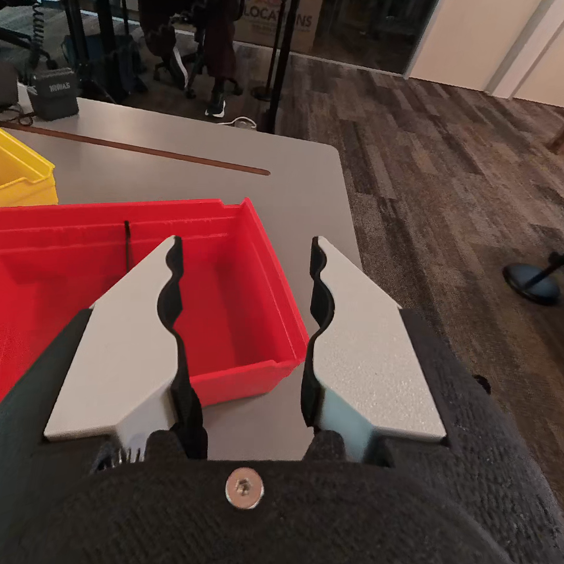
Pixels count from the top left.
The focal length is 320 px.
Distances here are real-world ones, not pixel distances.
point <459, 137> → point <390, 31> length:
156 centimetres
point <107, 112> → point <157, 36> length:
188 centimetres
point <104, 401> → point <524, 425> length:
146 centimetres
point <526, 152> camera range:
282 centimetres
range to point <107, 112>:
63 centimetres
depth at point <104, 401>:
6 centimetres
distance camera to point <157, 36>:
195 centimetres
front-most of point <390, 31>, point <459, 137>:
Point <459, 137>
